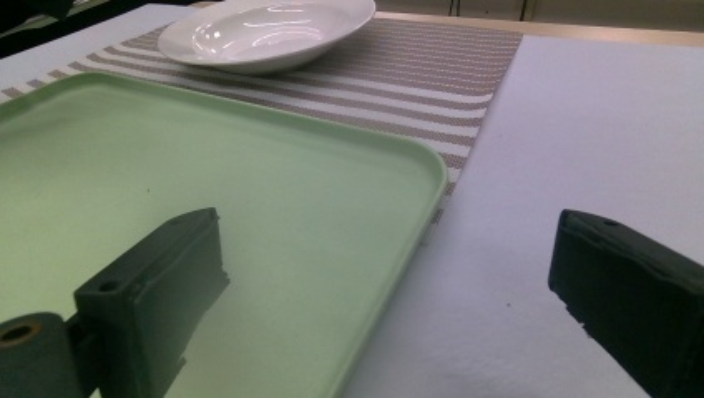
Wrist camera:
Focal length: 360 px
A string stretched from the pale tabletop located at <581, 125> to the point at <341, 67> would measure 19.8 cm.
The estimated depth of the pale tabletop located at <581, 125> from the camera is 24.0 cm.
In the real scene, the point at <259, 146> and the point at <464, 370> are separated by 17.9 cm, point to point.
